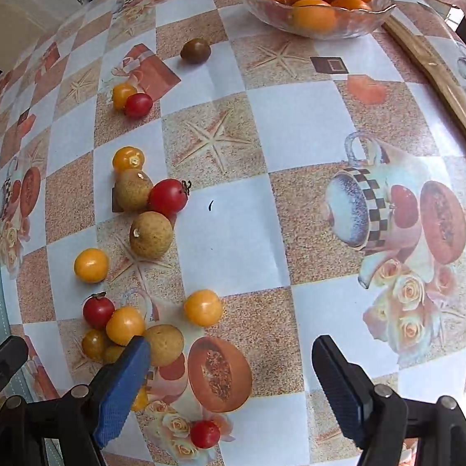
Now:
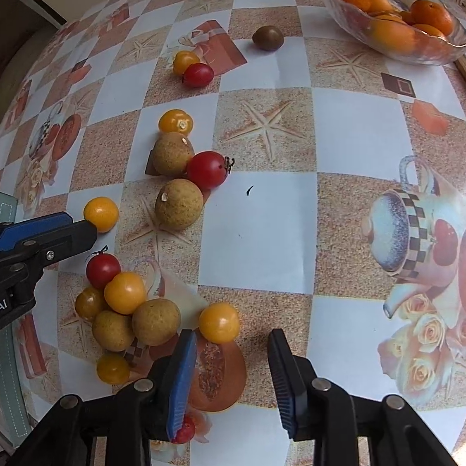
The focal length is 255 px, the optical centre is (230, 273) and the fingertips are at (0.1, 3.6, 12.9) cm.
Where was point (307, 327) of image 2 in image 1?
[293, 315]
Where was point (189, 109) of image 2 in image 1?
[137, 142]
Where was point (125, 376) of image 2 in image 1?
[144, 400]
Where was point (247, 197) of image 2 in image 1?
[210, 212]
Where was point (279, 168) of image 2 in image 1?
[233, 178]
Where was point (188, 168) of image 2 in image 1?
[151, 200]
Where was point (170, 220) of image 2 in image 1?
[147, 252]
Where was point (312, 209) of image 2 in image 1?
[271, 209]
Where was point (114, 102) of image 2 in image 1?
[66, 148]
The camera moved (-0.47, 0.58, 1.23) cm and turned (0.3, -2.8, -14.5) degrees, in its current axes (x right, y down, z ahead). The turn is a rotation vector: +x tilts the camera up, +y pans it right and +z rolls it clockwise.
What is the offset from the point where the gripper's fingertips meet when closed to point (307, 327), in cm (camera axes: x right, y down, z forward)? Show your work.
In image 1: (293, 315)
Lens distortion: too large to triangulate
Estimated depth ≈ 12.6 cm
Right of the camera ≈ 4.0 cm
Down from the camera ≈ 2.8 cm
From the fingertips = (right, down, depth) - fingertips = (4.0, 2.8, 12.6) - (0.1, 3.6, 12.9) = (3.9, -0.8, -0.3) cm
Is that point where the fingertips would close? maybe
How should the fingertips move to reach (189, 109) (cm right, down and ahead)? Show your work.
In image 1: (137, 142)
Lens distortion: too large to triangulate
Estimated depth ≈ 14.9 cm
Right of the camera ≈ -2.9 cm
Down from the camera ≈ -11.3 cm
From the fingertips = (right, down, depth) - fingertips = (-2.9, -11.3, 14.9) - (0.1, 3.6, 12.9) = (-3.0, -14.9, 2.0) cm
Is that point where the fingertips would close? no
